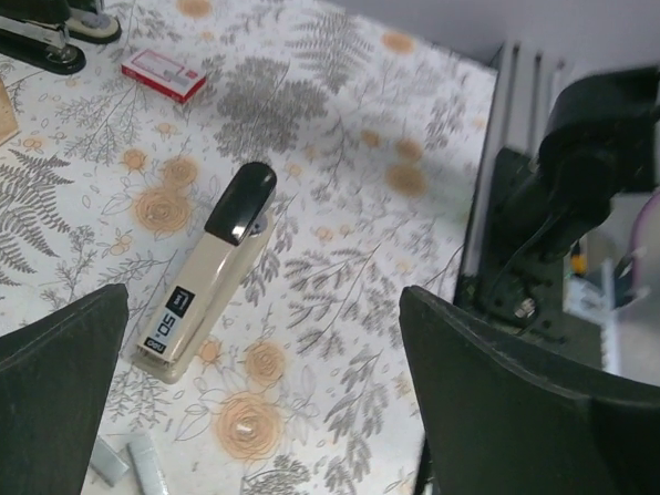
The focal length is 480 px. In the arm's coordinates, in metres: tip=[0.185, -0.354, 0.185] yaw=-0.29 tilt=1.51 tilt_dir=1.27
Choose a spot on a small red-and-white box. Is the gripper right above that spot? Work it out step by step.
Small red-and-white box: at (163, 74)
Spot straight below the gripper: (215, 434)
Offset right in the image ≈ -0.071 m
Offset up in the image ≈ 0.308 m
Image right, in the arm's axes = (cos(yaw), sin(yaw)) = (cos(-0.29), sin(-0.29)) = (0.958, -0.286)
Image up, in the arm's axes = (-sin(yaw), cos(yaw)) = (0.286, 0.958)
Move = offset right · image right + offset up · image up = -0.071 · (0.958, -0.286) + 0.308 · (0.286, 0.958) = (0.020, 0.315) m
New position = tip + move = (0.185, -0.354) + (0.020, 0.315) = (0.205, -0.039) m
Length of the move = √(0.020² + 0.315²) = 0.316 m
Lined up (within 0.02 m)? 0.316 ≥ 0.02, so no
